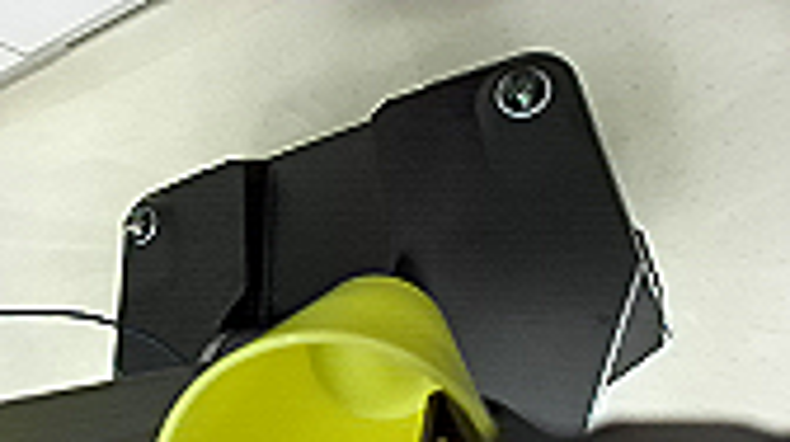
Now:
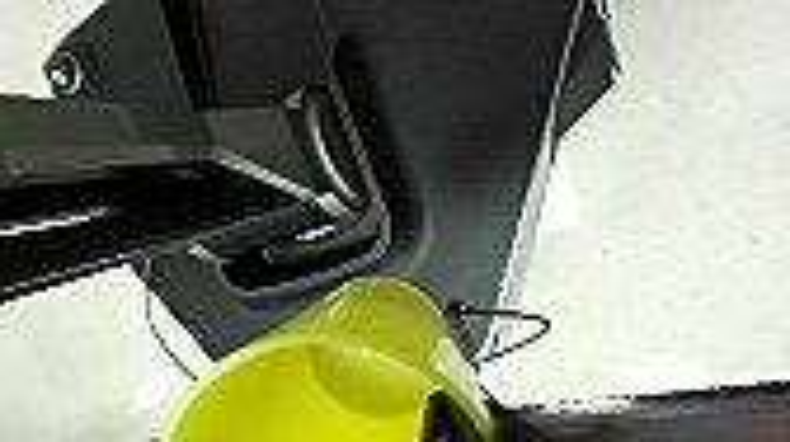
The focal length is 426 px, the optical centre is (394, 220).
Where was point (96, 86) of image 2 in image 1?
[165, 244]
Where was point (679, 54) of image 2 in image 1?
[727, 308]
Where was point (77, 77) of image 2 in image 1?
[152, 230]
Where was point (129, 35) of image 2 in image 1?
[209, 206]
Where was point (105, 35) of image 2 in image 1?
[188, 201]
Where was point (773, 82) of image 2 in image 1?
out of view
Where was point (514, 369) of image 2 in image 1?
out of view
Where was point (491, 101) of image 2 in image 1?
[540, 357]
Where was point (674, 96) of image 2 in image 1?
[724, 349]
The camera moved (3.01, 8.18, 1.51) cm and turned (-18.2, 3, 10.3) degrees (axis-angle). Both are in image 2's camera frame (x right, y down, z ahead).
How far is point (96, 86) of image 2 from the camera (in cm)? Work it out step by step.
Same point in image 1: (165, 244)
Lens distortion: small
Corrected for the turn = (165, 244) rotated by (18.2, -3, -10.3) degrees = (127, 151)
Shift in y = 151 - 86 = 65 px
Pixels from centre = 151 - 220 = -69 px
Depth = (focal length * move down - pixels from centre * move ahead) / shift = (426 * 8.18 - (-69) * 1.51) / 65 = (3484.68 - (-104.19)) / 65 = 3588.87 / 65 = 55.2 cm
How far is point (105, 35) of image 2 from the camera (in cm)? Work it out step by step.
Same point in image 1: (188, 201)
Lens distortion: small
Corrected for the turn = (188, 201) rotated by (18.2, -3, -10.3) degrees = (135, 101)
Shift in y = 101 - 35 = 66 px
Pixels from centre = 101 - 220 = -119 px
Depth = (focal length * move down - pixels from centre * move ahead) / shift = (426 * 8.18 - (-119) * 1.51) / 66 = (3484.68 - (-179.69)) / 66 = 3664.37 / 66 = 55.5 cm
